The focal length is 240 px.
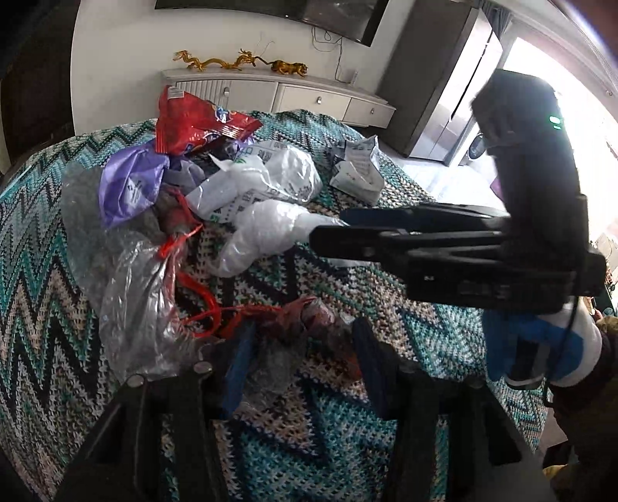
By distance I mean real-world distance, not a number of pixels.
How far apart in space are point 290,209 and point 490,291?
115mm

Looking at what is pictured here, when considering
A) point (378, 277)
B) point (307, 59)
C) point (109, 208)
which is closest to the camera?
point (109, 208)

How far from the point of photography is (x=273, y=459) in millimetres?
81

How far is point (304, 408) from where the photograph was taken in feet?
0.34

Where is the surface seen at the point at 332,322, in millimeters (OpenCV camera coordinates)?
(14, 32, 118)

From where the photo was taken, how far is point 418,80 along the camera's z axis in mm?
1408

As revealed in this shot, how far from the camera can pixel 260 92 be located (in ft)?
3.48

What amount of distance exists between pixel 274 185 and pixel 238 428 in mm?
148

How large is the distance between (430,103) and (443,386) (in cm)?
214.1

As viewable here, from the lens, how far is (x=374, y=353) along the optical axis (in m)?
0.09

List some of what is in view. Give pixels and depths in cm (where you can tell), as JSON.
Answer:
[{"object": "red string", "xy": [216, 311]}, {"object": "red snack bag", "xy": [193, 124], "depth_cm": 13.4}, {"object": "zigzag knit cloth", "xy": [386, 309], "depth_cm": 15.5}, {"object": "torn white paper packet", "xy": [359, 166], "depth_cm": 22.9}, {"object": "white sideboard", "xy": [278, 93], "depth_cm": 112.4}, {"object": "white printed plastic bag", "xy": [270, 178], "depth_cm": 15.3}]

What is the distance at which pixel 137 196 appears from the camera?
0.350 ft

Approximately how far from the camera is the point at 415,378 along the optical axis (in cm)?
6.9

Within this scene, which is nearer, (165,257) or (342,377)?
(165,257)

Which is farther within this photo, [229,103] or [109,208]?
[229,103]

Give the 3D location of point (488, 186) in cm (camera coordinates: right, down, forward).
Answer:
(283.0, -114.4, 273.6)

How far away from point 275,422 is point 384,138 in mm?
2313

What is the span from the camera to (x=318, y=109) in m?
1.36
